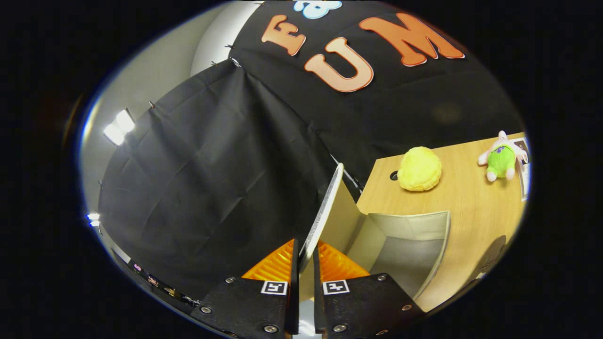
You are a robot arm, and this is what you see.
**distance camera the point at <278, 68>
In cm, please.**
68.7

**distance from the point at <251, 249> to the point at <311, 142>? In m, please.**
0.815

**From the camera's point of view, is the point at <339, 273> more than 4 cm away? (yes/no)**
yes

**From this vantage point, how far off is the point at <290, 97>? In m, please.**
0.846

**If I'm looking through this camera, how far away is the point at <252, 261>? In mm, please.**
760

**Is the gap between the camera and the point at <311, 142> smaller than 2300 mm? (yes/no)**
yes

